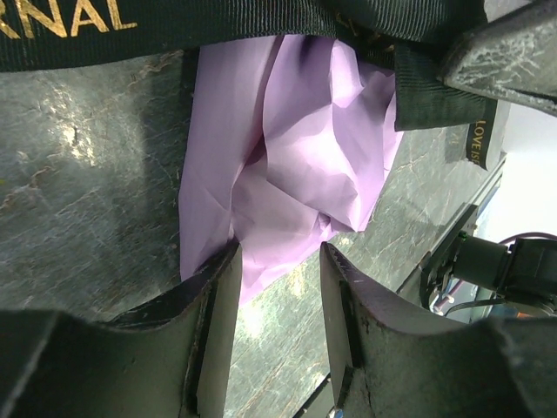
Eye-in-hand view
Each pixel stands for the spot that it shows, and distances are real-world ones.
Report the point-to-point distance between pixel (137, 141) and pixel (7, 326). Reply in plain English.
Best guess: 8.6 cm.
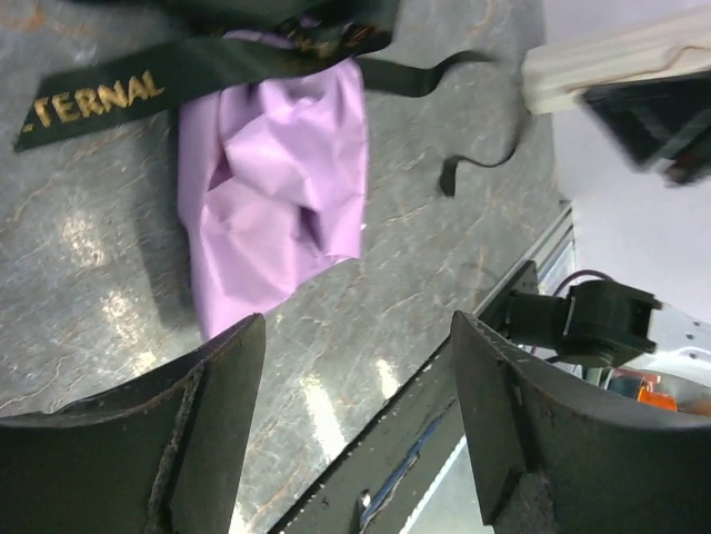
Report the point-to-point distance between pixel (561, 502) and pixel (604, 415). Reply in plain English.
Best guess: 1.6 cm.
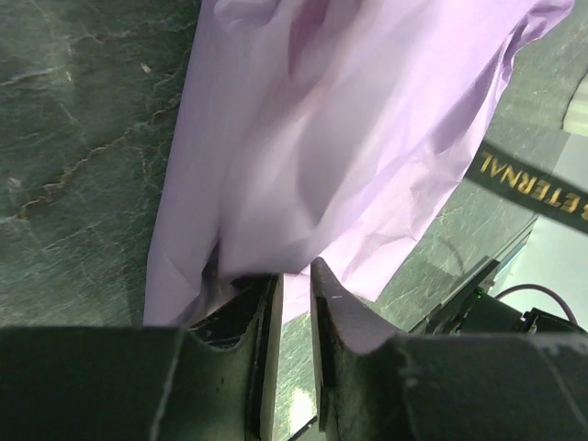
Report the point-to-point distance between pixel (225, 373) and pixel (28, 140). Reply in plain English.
Best guess: 6.6 cm.
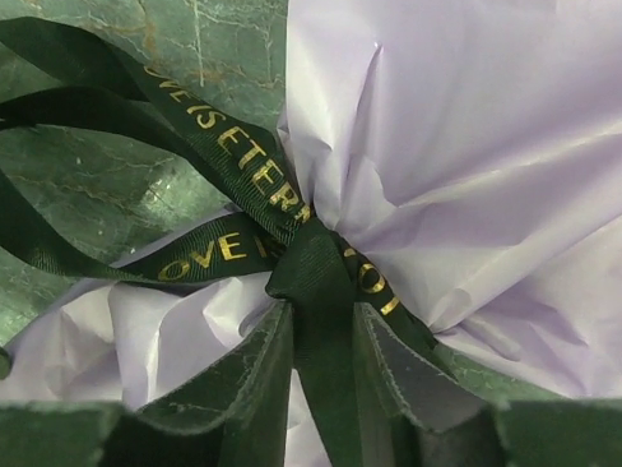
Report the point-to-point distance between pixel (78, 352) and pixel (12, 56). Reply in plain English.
Best guess: 12.0 cm.
